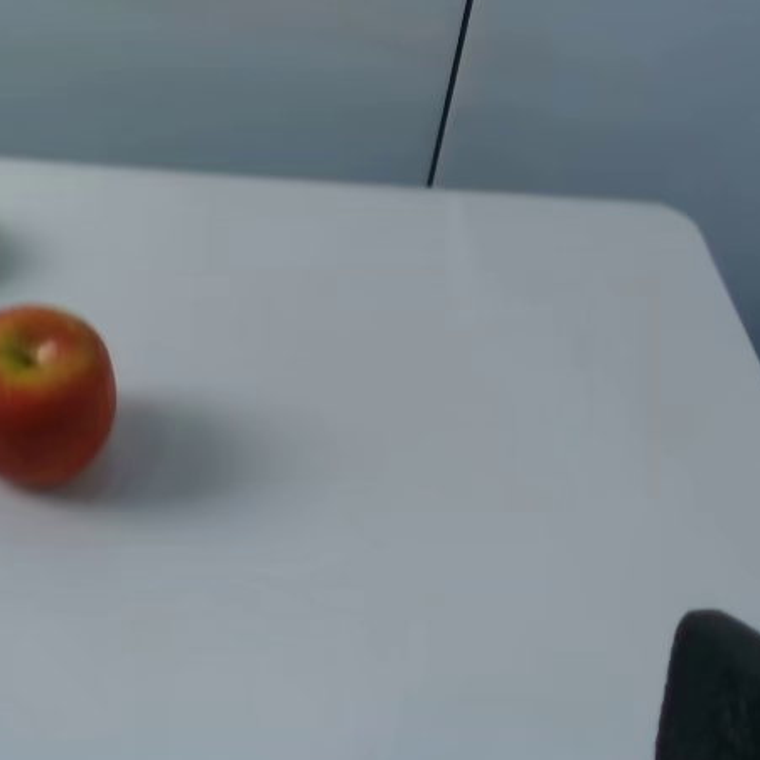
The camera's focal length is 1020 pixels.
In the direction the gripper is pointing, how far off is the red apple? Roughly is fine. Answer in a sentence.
Along the gripper's pointing direction, the red apple lies ahead of the fingertips by 31 cm.

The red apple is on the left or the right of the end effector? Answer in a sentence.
In the photo, the red apple is found to the left of the gripper.

